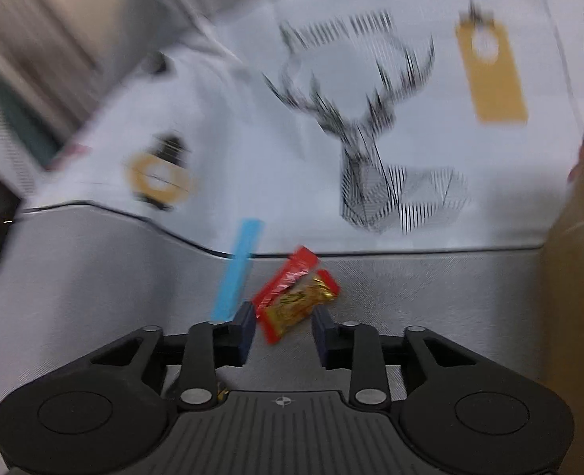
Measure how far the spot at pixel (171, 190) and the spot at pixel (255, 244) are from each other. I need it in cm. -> I'd say 9.5 cm.
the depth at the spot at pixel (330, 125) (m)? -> It's 0.291 m away.
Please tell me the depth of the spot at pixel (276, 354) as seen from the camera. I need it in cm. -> Roughly 22.6 cm from the viewpoint.
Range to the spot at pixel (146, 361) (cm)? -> Depth: 6.4 cm.
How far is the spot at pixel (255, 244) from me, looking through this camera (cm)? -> Roughly 28.6 cm.
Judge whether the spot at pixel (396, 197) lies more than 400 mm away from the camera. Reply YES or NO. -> NO
